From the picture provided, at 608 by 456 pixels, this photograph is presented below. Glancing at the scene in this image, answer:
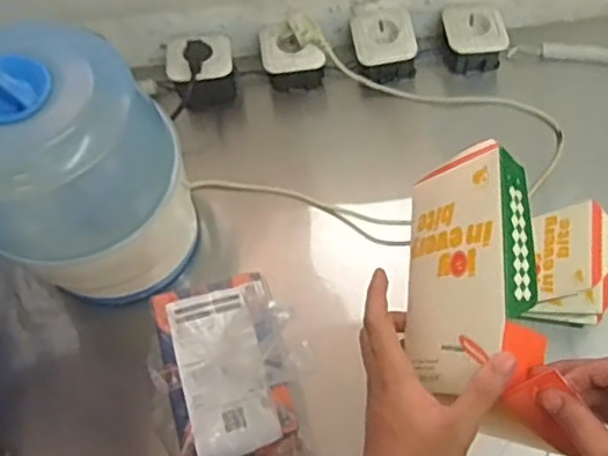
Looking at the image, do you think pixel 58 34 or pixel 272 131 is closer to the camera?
pixel 58 34

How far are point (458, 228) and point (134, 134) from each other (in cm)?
37.9

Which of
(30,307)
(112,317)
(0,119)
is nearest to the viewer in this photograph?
(0,119)

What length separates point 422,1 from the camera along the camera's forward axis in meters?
0.95

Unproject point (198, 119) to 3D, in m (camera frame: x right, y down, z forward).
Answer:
(-0.137, -0.142, 1.000)

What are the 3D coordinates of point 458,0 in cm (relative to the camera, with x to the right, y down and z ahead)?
(21.4, -30.4, 94.9)

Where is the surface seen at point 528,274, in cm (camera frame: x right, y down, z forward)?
(14.2, 2.9, 41.2)

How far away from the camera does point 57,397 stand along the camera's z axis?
1008mm

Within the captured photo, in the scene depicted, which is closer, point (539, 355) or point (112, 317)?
point (539, 355)

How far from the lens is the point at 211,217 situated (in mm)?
931

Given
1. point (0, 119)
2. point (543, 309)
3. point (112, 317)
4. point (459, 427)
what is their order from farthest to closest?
point (112, 317), point (543, 309), point (0, 119), point (459, 427)

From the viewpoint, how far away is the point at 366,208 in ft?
2.81

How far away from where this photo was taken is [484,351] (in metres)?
0.41

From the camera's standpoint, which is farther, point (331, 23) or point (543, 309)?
point (331, 23)

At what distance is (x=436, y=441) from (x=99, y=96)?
45.7cm

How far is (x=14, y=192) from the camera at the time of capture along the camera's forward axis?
0.64 m

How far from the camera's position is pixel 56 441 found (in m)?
0.97

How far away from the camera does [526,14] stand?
0.97 meters

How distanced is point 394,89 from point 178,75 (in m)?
0.28

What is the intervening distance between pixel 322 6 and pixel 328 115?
14.5 cm

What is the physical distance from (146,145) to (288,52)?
0.957ft

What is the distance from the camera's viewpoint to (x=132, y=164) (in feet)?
2.34

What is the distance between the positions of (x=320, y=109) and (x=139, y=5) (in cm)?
25.9
